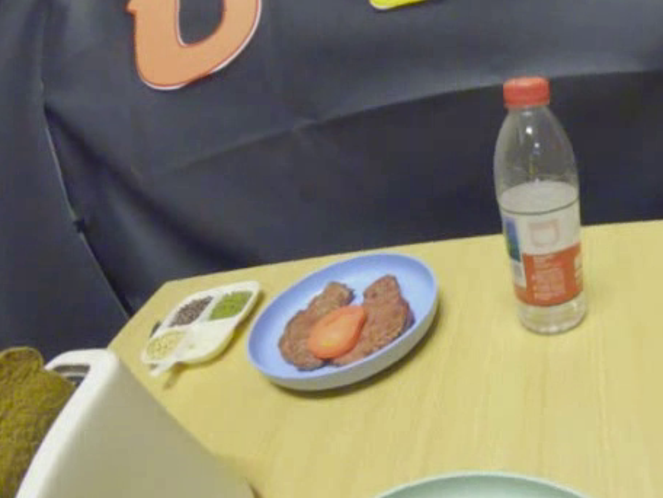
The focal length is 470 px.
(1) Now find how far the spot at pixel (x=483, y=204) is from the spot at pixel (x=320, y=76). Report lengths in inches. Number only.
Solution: 13.9
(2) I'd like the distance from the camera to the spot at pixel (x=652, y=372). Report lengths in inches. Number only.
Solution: 10.6
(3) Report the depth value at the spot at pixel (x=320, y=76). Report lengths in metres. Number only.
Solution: 0.698
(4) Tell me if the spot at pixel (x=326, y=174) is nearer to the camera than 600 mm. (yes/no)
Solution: no
